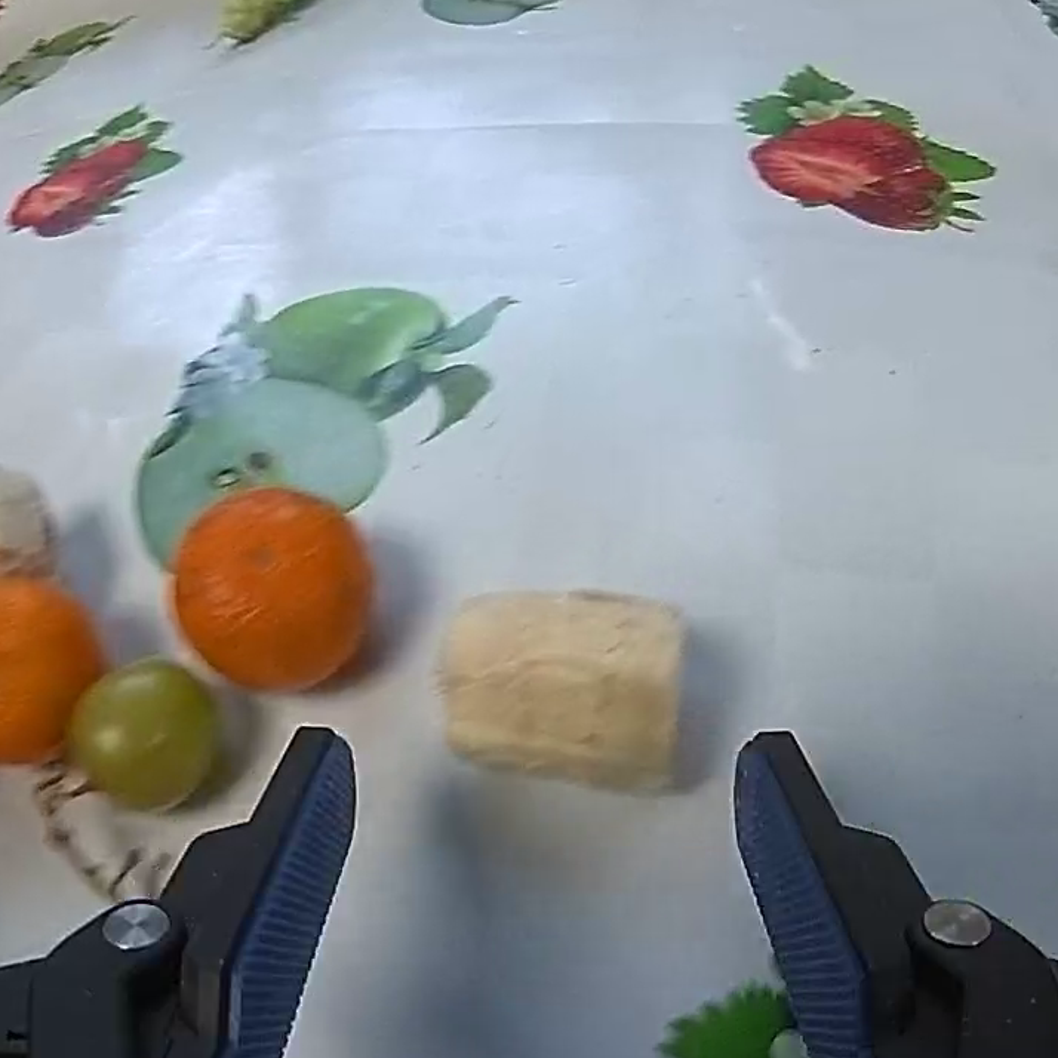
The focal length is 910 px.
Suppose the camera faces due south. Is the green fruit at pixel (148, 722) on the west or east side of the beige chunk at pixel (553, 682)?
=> East.
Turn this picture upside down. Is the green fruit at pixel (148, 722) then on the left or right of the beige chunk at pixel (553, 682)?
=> Right.
